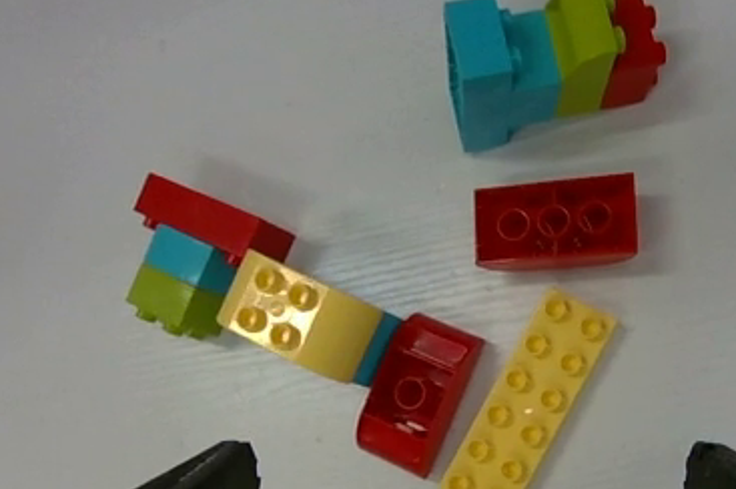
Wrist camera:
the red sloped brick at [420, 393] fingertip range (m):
0.17
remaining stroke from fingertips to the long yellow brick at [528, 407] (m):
0.11
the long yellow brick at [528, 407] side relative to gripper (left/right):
right
